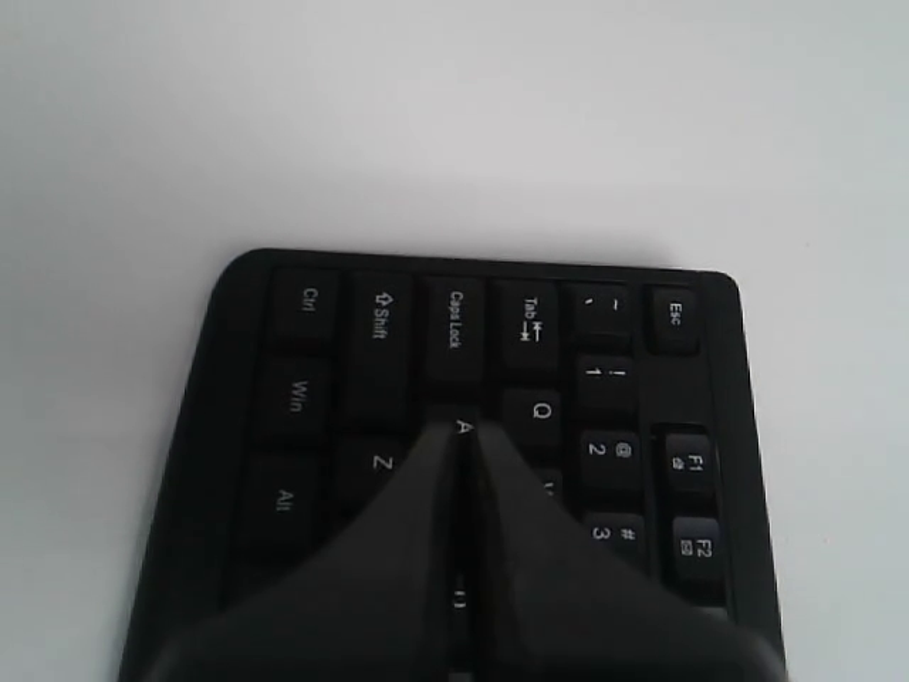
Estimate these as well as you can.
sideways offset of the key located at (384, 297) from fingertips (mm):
18 left
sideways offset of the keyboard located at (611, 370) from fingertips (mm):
38 right
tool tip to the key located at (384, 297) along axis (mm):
66
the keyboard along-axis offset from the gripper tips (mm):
57
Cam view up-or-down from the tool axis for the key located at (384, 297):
up
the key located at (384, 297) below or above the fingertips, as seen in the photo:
above
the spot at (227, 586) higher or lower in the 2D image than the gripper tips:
lower
